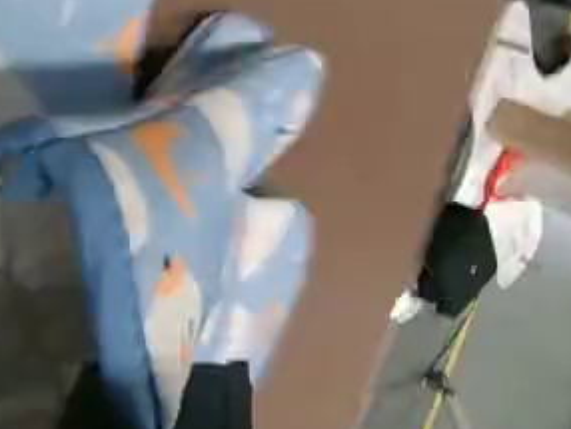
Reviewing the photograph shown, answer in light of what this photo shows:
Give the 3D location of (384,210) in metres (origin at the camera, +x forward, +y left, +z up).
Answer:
(0.442, -0.055, 0.003)

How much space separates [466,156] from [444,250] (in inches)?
9.80

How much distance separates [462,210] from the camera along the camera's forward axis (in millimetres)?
1937

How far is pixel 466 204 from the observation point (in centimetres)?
194.7

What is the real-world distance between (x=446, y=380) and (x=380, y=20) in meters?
2.55

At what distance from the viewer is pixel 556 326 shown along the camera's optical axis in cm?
357.8

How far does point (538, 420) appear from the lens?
3979mm

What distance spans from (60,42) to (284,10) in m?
0.12

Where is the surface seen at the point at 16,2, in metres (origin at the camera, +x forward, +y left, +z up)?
(0.205, 0.074, 0.059)

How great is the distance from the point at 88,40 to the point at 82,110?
0.075 ft

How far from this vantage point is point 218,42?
0.905ft

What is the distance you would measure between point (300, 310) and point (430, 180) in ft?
0.38

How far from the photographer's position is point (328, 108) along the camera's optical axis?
365 millimetres

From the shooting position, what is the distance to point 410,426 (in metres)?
2.80

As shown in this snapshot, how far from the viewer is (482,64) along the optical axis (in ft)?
1.49

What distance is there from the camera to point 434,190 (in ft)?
1.56

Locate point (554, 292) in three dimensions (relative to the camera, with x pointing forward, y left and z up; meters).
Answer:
(3.359, -1.114, -0.319)

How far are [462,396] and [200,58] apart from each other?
2969 millimetres
